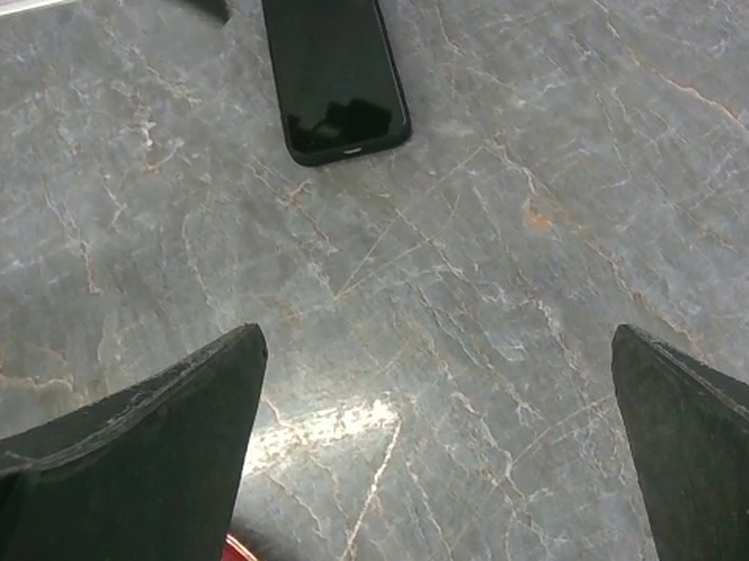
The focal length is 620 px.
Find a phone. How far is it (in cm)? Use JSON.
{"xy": [342, 101], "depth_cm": 37.5}
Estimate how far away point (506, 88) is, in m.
0.387
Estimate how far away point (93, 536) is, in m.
0.078
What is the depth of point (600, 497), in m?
0.289
